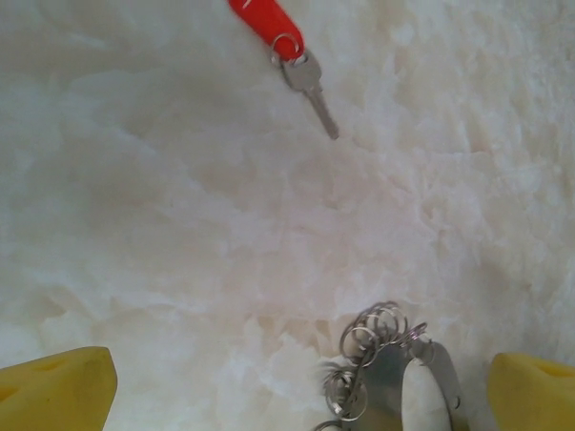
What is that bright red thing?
A key tag

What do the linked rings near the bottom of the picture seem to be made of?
They seem to be made of shiny, silvery metal.

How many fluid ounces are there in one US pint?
There are 16 US fluid ounces in one US pint.

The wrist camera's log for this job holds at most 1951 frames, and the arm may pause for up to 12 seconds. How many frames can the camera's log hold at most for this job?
1951 frames

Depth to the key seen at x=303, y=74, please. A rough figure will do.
21 centimeters

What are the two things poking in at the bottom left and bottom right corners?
The gripper's yellow fingers

